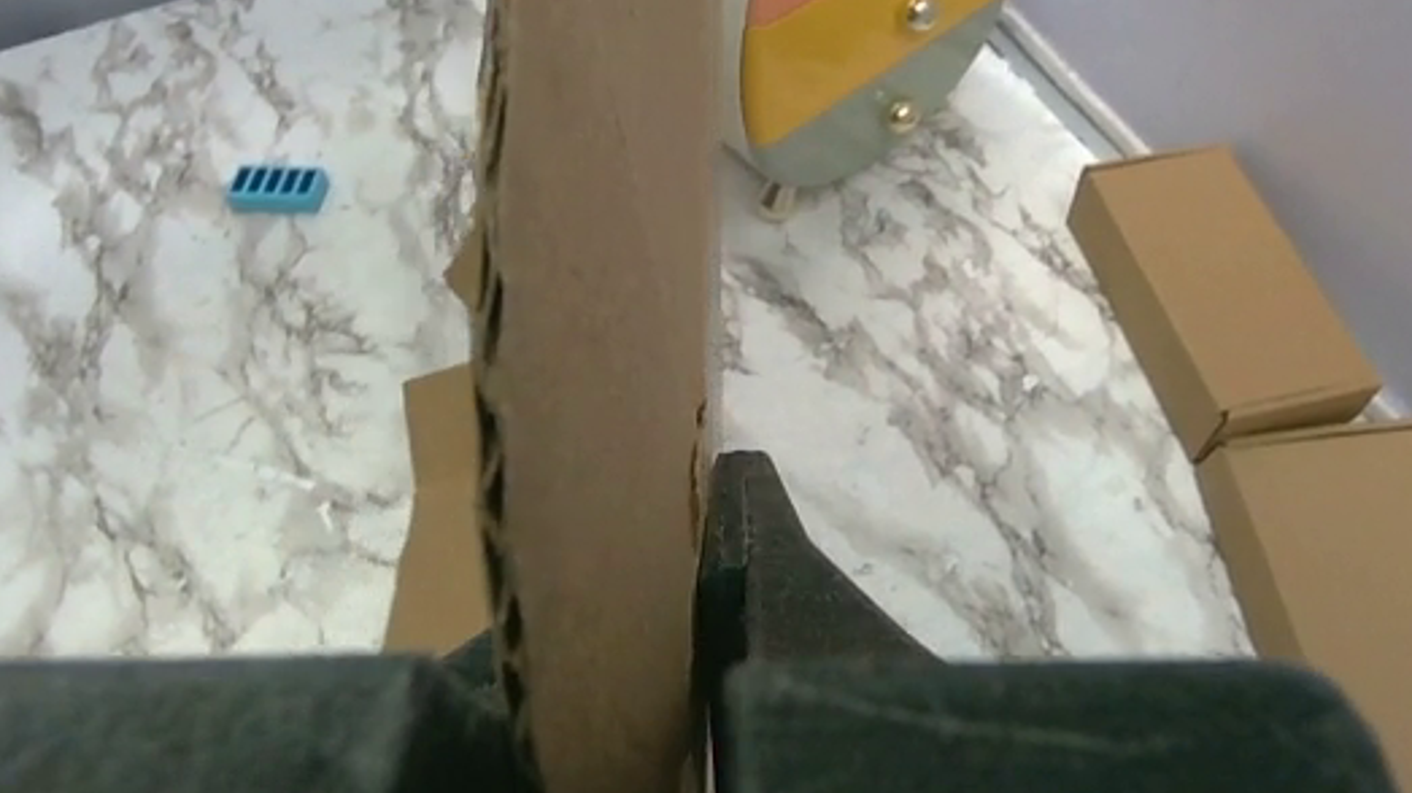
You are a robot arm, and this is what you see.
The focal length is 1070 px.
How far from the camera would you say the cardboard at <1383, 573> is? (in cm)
Roughly 50.7 cm.
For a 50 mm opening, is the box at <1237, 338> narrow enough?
No.
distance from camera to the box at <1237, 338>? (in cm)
Roughly 56.7 cm.
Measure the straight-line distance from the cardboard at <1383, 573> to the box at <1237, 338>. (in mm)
Roughly 135 mm.
